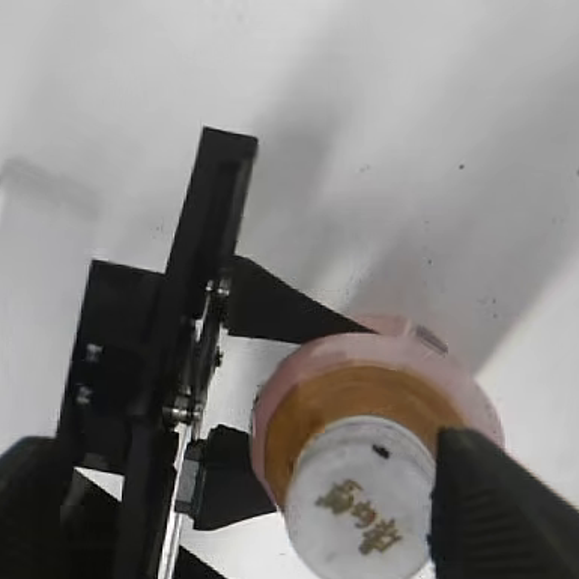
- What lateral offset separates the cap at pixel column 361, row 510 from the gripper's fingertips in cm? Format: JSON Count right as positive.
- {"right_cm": 2.0}
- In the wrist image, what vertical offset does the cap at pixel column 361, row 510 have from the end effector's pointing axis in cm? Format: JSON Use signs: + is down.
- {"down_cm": 1.1}
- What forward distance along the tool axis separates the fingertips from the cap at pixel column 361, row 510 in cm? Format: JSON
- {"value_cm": 0.7}
